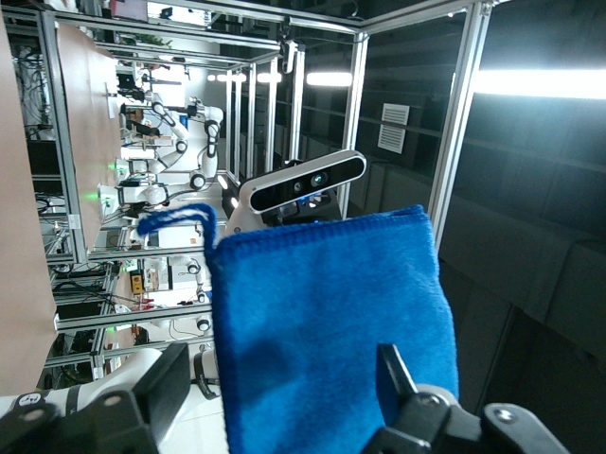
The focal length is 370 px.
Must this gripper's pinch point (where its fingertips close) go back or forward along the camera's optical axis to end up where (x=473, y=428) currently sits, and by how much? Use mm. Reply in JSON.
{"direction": "back", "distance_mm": 62}

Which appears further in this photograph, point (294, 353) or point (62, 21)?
point (62, 21)

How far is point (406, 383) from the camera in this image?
4.70 inches

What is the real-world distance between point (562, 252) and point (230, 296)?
98.65 inches

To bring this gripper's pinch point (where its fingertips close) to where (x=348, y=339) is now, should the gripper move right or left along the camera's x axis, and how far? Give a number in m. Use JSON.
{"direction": "right", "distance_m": 0.031}

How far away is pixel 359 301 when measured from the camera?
0.181m

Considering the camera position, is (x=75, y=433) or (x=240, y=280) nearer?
(x=75, y=433)

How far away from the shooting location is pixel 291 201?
0.322m

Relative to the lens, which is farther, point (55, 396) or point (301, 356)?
point (55, 396)

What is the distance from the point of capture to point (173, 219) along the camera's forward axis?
0.156m

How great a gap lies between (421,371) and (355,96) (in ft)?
4.841

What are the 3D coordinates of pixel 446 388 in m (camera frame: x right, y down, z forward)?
(0.076, 0.085, 0.198)

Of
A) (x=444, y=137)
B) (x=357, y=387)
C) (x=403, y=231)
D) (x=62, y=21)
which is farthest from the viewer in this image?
(x=62, y=21)

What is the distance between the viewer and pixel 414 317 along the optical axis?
0.632 ft

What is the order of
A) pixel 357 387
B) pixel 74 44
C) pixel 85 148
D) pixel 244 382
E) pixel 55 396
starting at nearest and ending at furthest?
pixel 244 382
pixel 357 387
pixel 55 396
pixel 74 44
pixel 85 148

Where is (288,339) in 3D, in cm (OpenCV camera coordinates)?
(-0.8, 4.8, 16.3)

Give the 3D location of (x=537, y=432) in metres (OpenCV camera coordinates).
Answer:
(0.059, 0.052, 0.093)

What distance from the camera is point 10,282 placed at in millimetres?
1016

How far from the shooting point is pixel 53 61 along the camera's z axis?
172.4 cm

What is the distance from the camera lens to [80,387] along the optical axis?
84.6 cm

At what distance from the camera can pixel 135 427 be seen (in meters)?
0.093

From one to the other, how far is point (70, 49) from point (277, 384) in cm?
244.2

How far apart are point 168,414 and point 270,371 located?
4.4 centimetres

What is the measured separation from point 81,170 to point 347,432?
2.347m

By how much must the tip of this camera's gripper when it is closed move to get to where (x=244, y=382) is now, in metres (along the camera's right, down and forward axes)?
(-0.015, 0.001, -0.011)

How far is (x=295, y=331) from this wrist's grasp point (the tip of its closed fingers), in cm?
1.8

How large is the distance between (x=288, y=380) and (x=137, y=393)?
65 mm
